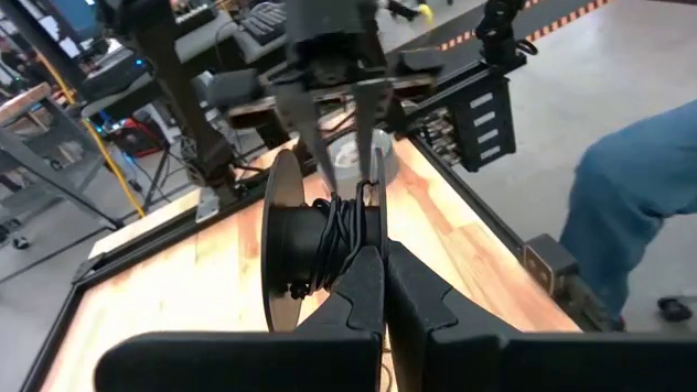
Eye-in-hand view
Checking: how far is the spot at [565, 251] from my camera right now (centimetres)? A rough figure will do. 33 centimetres
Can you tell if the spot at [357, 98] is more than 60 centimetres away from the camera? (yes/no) No
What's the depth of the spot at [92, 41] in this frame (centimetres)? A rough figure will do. 81 centimetres
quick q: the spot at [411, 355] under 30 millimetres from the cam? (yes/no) No
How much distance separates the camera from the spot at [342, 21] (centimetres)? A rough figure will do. 24 centimetres
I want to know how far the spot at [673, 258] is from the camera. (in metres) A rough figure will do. 1.03 metres
